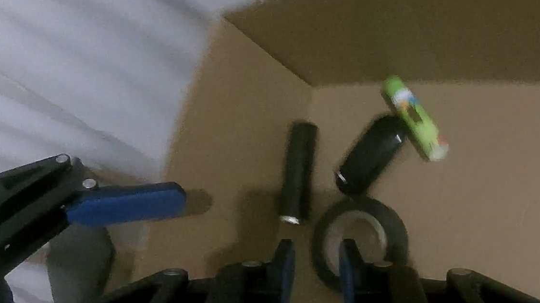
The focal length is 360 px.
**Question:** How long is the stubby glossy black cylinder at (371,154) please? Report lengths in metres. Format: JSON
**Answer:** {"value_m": 0.061}

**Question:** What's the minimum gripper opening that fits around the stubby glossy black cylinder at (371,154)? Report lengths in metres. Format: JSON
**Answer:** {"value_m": 0.025}

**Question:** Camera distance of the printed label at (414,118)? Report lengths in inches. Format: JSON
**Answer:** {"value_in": 8.6}

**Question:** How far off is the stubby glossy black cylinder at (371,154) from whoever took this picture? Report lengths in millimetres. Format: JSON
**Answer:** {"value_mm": 228}

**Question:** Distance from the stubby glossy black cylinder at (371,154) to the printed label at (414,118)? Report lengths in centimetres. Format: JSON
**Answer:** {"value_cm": 3.6}

